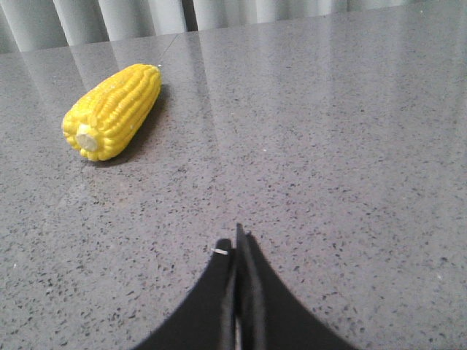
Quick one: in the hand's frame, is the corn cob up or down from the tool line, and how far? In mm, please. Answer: 12 millimetres up.
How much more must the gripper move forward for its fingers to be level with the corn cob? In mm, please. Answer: 185 millimetres.
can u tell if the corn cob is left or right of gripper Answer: Left.
